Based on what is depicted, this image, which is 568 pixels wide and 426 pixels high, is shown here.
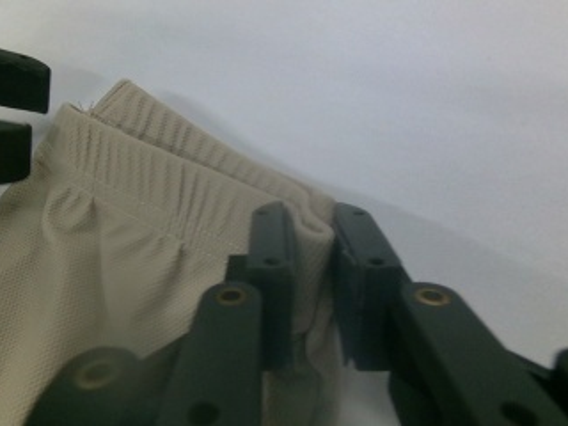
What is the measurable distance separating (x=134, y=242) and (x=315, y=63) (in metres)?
0.101

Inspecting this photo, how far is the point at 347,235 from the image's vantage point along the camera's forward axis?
8.7 centimetres

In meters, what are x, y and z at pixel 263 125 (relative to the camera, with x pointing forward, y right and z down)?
(0.148, -0.008, -0.034)

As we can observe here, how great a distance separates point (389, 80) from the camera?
0.477 ft

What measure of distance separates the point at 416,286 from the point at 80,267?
0.102 m

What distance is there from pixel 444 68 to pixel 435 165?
0.045m

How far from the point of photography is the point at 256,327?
0.061 m

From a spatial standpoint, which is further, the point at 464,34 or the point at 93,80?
the point at 93,80

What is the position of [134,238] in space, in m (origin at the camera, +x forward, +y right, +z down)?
(0.127, -0.050, 0.009)

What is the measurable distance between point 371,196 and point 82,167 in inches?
4.24

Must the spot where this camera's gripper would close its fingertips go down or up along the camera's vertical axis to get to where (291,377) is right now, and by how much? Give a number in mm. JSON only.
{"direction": "down", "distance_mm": 33}

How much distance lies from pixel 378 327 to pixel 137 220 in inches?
3.56

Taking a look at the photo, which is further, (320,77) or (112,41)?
(112,41)

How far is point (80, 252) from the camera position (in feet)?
0.411

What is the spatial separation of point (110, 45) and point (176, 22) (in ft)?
0.126

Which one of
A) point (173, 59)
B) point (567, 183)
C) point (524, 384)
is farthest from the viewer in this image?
point (173, 59)

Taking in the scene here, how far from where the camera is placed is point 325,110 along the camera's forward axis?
14.5 centimetres

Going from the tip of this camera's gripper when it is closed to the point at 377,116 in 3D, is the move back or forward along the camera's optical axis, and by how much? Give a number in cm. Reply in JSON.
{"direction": "forward", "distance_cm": 2.5}

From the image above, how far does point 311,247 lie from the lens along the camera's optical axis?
0.093 metres

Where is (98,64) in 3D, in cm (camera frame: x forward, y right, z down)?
(19.7, -9.7, -7.7)

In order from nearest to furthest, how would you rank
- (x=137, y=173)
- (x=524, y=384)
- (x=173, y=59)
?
(x=524, y=384) → (x=137, y=173) → (x=173, y=59)

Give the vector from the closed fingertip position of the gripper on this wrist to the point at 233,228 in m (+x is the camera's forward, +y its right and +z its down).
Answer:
(0.008, -0.021, -0.002)

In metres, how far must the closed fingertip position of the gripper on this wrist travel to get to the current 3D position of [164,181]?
0.052

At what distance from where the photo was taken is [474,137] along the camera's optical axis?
124mm

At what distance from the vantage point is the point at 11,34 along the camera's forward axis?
0.785ft

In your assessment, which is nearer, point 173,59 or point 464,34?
point 464,34

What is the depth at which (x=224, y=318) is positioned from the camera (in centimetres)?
6.4
